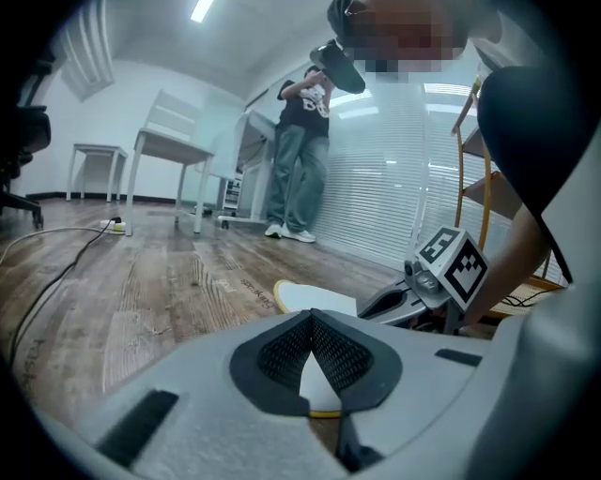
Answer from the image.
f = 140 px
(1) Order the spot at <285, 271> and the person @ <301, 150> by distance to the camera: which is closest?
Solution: spot at <285, 271>
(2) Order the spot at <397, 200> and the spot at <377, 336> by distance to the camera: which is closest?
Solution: spot at <377, 336>
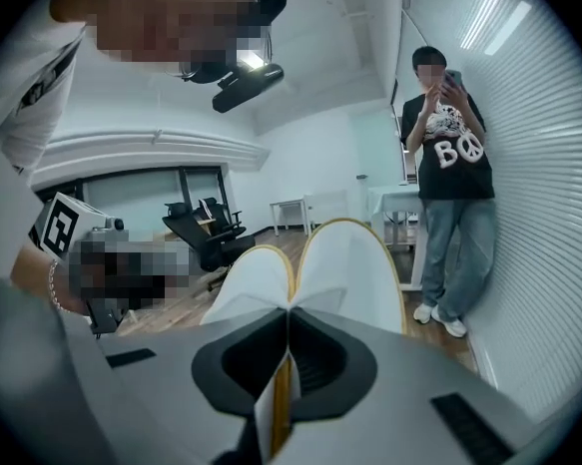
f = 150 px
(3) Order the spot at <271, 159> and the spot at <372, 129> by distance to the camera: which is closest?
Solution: spot at <372, 129>
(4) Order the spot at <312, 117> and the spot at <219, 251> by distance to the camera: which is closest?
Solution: spot at <219, 251>
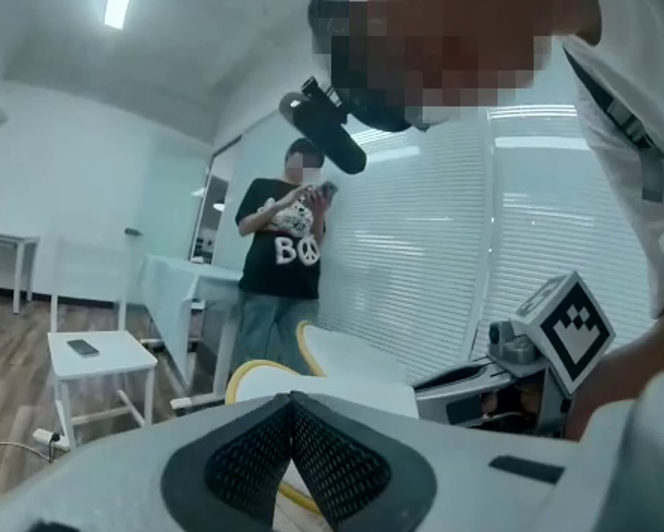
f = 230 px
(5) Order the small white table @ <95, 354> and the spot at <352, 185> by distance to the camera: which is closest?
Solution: small white table @ <95, 354>
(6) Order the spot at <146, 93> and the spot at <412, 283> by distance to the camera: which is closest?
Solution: spot at <412, 283>
